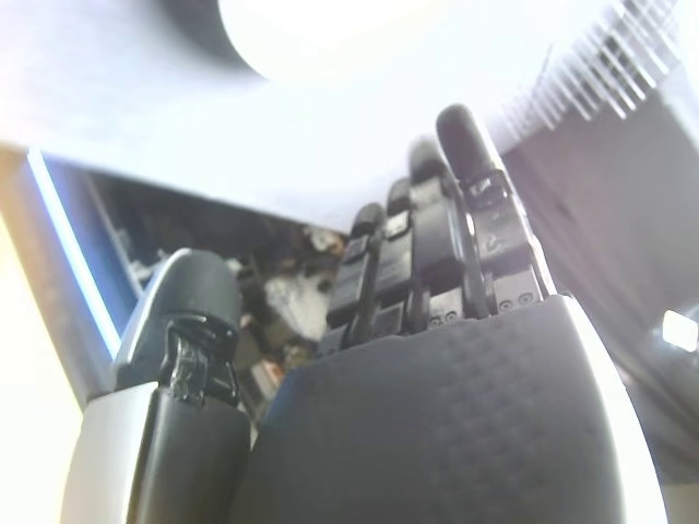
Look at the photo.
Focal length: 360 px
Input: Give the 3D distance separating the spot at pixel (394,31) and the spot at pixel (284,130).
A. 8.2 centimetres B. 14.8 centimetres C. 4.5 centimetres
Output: B
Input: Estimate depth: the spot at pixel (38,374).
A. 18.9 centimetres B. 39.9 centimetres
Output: B
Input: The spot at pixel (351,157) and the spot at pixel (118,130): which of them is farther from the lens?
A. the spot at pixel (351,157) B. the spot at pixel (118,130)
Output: A
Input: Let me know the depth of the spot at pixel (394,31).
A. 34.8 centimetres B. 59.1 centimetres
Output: A
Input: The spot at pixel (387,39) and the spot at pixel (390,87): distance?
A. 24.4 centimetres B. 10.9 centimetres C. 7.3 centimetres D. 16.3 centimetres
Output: C
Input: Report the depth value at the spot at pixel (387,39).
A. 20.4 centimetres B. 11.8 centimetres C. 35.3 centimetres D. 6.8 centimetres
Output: C
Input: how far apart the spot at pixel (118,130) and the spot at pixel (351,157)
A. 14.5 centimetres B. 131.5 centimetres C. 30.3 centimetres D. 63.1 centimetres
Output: C
